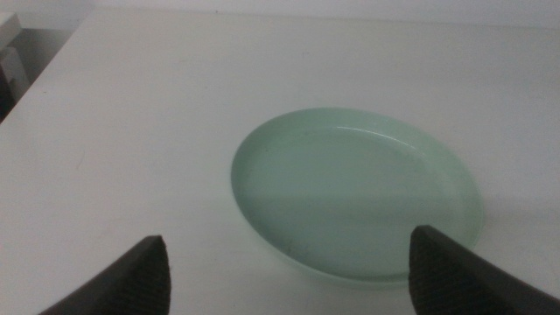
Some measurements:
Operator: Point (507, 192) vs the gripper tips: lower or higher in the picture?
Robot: Point (507, 192) is higher in the picture.
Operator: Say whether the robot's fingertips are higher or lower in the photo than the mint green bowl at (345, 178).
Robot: The robot's fingertips are lower in the photo.
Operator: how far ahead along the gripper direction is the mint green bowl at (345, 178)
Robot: Around 0.188 m to go.
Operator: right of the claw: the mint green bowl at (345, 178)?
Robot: yep
